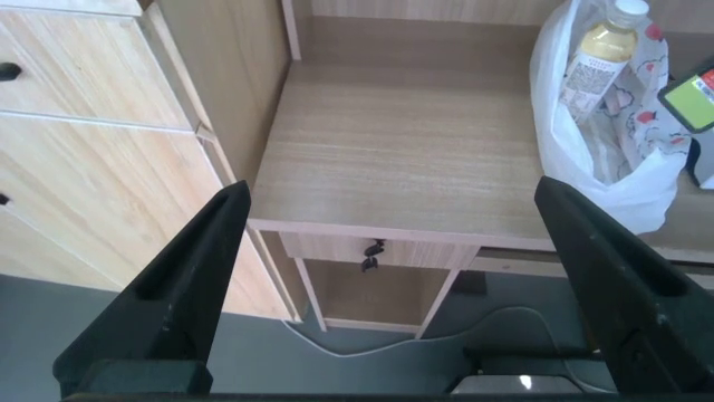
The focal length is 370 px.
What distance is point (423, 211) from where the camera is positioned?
0.484 meters

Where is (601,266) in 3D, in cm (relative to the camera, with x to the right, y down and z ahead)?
(6.4, 1.4, 9.4)

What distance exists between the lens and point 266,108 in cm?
58.9

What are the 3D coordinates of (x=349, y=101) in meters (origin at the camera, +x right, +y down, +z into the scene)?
(-0.007, -0.177, 0.598)

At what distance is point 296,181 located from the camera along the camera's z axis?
51.1cm

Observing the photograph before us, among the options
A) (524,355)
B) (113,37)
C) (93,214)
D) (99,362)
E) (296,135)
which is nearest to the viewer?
(99,362)

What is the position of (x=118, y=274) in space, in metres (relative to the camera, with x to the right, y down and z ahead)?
(-0.569, 0.154, 0.894)

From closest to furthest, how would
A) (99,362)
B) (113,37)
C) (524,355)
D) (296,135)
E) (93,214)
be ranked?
(99,362)
(113,37)
(296,135)
(93,214)
(524,355)

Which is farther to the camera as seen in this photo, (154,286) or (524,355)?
(524,355)

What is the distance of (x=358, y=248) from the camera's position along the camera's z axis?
0.539 metres

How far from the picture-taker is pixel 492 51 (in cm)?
67.3

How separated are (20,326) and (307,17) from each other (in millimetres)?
1283

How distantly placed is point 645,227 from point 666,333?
45.9 cm

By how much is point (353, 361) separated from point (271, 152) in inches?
29.32

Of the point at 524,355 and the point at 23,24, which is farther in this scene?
the point at 524,355

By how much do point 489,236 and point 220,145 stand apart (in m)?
0.354

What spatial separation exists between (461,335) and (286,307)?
0.529 meters

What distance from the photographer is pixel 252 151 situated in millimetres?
558

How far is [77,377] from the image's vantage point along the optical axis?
66mm

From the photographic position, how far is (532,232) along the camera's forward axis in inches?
18.47

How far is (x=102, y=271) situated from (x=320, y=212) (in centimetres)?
71.8

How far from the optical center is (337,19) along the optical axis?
0.723 meters

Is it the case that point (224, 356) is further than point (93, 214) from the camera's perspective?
Yes
